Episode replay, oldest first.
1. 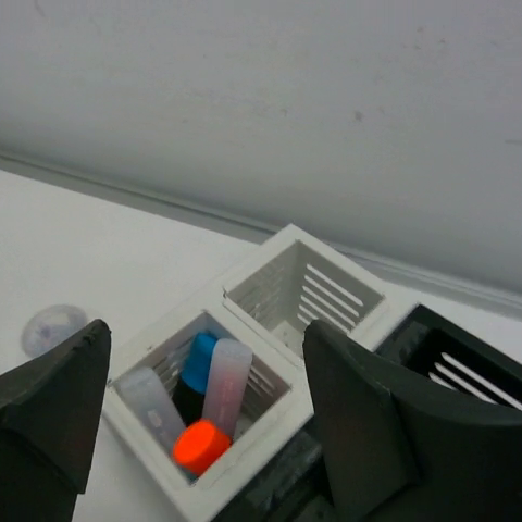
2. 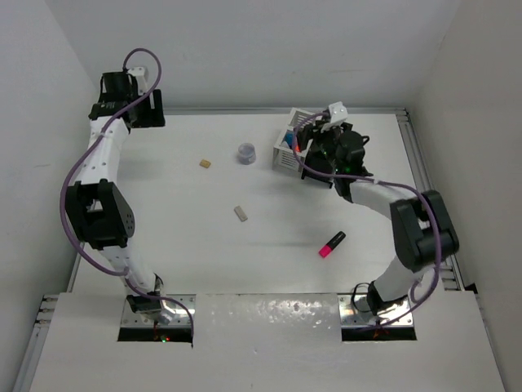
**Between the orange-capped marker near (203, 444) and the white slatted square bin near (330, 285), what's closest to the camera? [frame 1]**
the orange-capped marker

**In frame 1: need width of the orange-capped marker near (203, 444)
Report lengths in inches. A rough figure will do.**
1 inch

